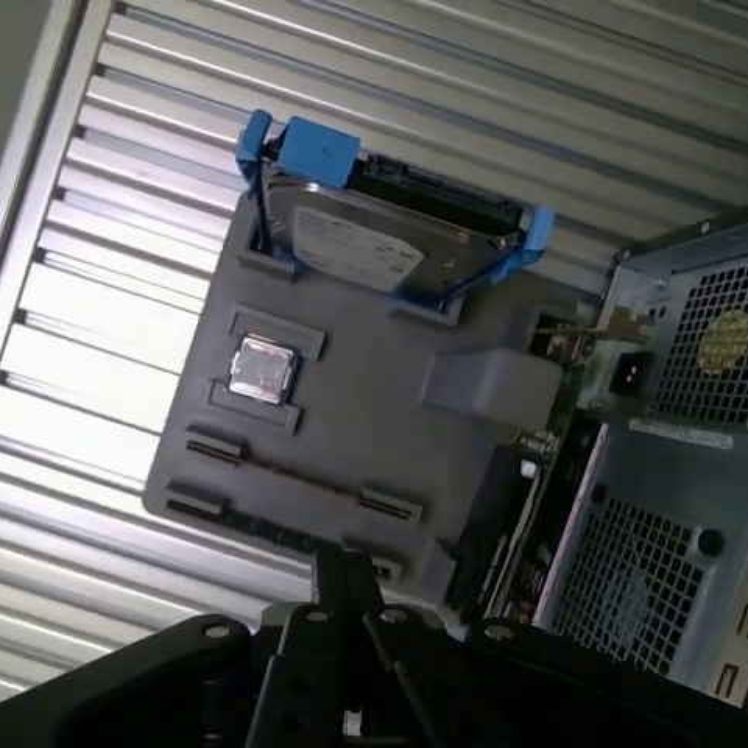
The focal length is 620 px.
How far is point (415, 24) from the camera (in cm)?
37.5
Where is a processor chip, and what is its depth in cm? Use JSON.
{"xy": [261, 373], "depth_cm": 35.8}
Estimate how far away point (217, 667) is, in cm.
10.0
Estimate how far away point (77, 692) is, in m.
0.09
